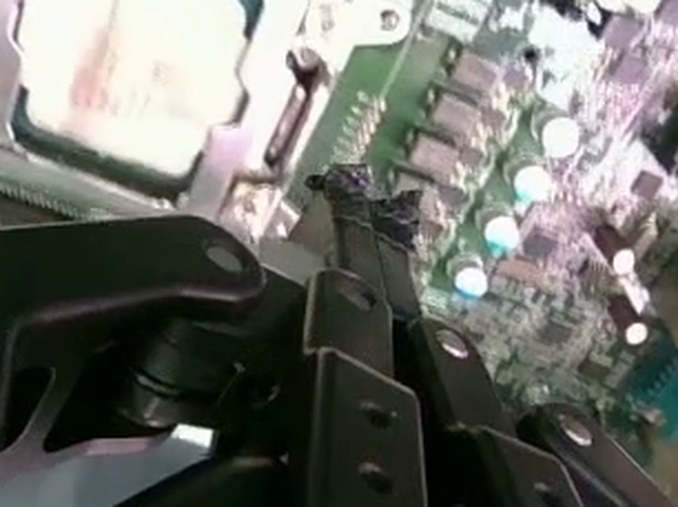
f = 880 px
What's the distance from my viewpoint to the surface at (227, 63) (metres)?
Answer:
0.187 metres
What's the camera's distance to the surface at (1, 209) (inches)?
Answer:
8.1 inches
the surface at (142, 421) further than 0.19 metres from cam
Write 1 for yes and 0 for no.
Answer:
0
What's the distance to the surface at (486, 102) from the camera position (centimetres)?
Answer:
19.8 centimetres
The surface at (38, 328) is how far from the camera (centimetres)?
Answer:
8.5 centimetres
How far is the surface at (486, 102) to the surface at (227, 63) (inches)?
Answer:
2.3 inches
